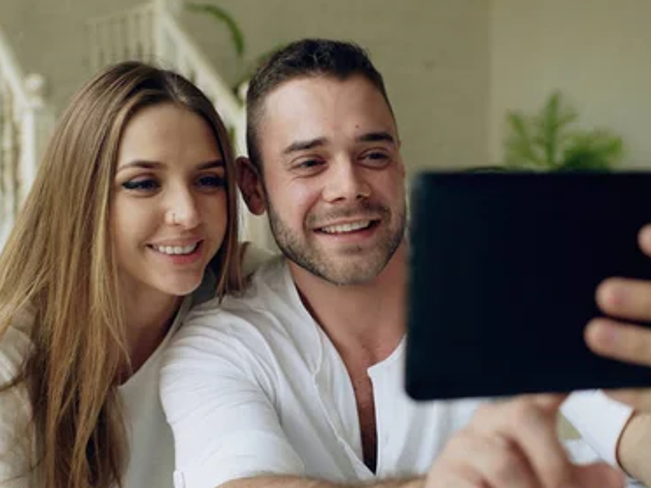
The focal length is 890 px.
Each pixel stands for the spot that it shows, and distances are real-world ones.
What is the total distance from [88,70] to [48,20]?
1.20ft

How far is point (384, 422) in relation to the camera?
1.21 m

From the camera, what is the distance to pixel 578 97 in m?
6.21

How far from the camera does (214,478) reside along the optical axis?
94 cm

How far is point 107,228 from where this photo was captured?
121 cm

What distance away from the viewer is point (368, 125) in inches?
49.4

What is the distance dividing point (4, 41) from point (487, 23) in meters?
4.24

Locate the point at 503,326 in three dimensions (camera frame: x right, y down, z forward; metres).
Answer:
(0.11, 0.05, 0.54)

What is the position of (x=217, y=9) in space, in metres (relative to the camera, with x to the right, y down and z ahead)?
(-0.65, -1.42, 5.37)

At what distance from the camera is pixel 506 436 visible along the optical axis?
0.59 m

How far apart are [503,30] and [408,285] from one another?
6738mm

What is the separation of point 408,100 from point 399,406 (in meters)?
5.57

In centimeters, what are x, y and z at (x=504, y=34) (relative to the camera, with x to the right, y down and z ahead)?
(138, -162, 691)

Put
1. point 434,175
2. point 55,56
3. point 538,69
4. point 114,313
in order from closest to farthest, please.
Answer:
point 434,175 → point 114,313 → point 55,56 → point 538,69

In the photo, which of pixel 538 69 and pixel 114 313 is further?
pixel 538 69

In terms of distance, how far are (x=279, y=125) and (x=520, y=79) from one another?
5808 mm

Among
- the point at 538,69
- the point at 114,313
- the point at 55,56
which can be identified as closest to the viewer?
the point at 114,313

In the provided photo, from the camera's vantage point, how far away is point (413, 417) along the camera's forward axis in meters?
1.21

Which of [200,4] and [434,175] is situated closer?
[434,175]

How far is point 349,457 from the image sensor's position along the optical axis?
120 centimetres

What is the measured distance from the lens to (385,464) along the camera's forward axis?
3.92ft

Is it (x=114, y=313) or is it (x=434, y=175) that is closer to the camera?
(x=434, y=175)

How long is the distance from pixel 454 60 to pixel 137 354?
19.2 ft
